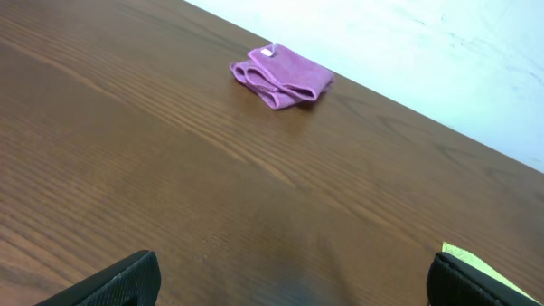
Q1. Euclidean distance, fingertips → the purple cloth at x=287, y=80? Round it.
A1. The separation between the fingertips and the purple cloth at x=287, y=80 measures 0.37 meters.

